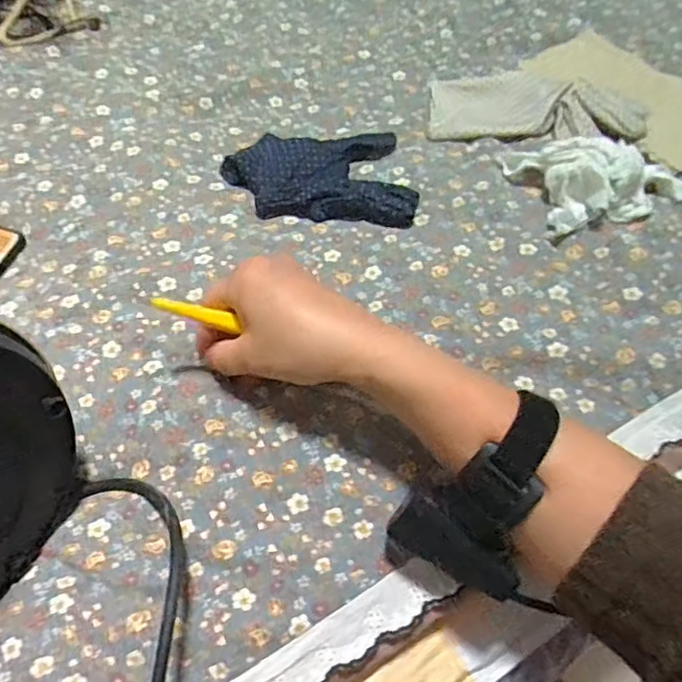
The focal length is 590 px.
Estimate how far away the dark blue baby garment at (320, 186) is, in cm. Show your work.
Endpoints: (230, 184), (403, 186)
Physical size ~ 14.4 cm
Apparent size = sqrt((403 - 230)**2 + (186 - 184)**2) = 173 px
Distance = focal length * physical size / apparent size = 590 * 14.4 / 173 = 49.1 cm
